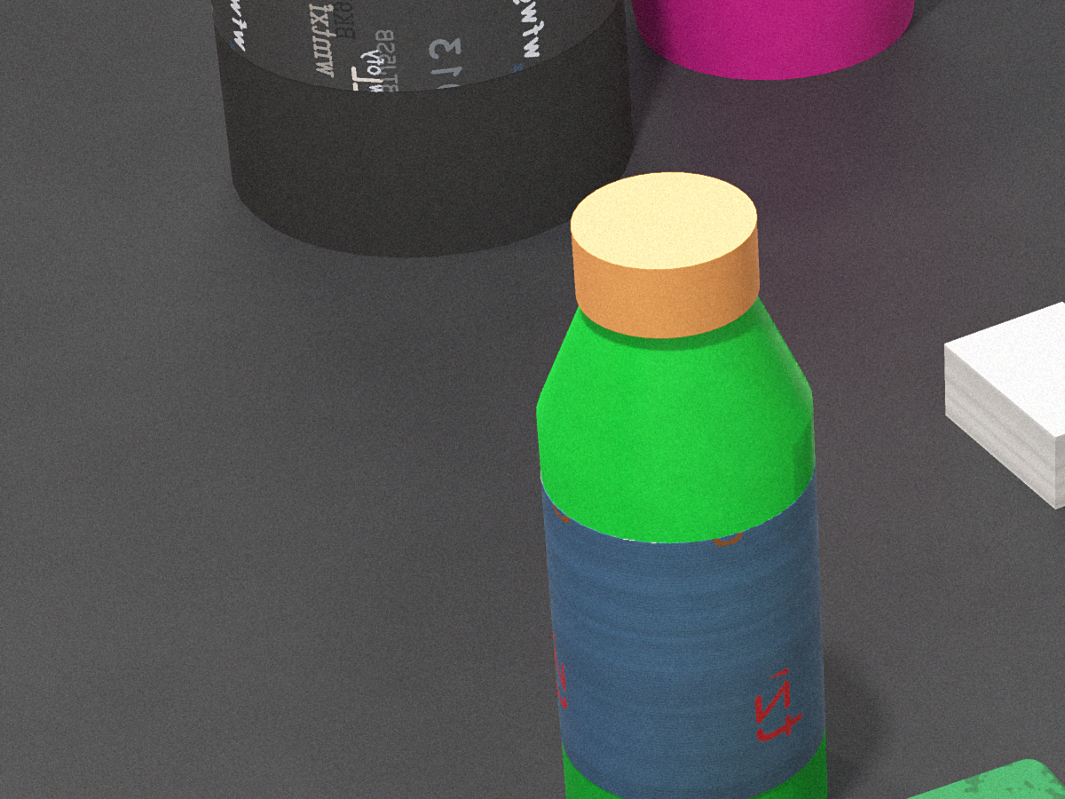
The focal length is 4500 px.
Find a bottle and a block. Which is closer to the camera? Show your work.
Bottle: at (681, 510), depth ≈ 72.7 cm
Block: at (1014, 396), depth ≈ 85.6 cm
Compare the depths: 72.7 < 85.6
Closer: bottle
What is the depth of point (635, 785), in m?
0.761
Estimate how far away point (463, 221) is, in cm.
94.1
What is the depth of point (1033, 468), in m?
0.856
